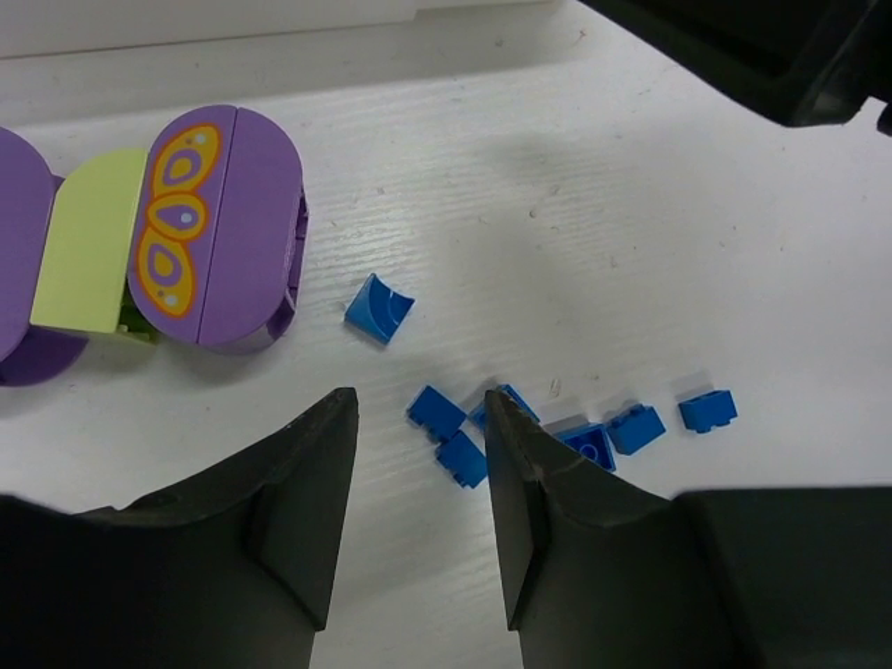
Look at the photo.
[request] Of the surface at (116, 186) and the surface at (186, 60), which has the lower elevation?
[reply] The surface at (186, 60).
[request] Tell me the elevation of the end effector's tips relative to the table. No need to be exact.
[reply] 24 millimetres.
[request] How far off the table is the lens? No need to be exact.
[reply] 172 millimetres.
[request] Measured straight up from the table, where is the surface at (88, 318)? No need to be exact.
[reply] 32 millimetres.
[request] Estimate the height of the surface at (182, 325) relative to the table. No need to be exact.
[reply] 33 millimetres.
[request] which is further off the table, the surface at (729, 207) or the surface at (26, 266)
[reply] The surface at (26, 266).
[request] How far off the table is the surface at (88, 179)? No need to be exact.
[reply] 31 millimetres.
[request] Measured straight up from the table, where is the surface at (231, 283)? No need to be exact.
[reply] 32 millimetres.
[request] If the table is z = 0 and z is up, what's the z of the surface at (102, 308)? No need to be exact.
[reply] 32 millimetres.
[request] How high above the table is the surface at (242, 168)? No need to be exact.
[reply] 32 millimetres.
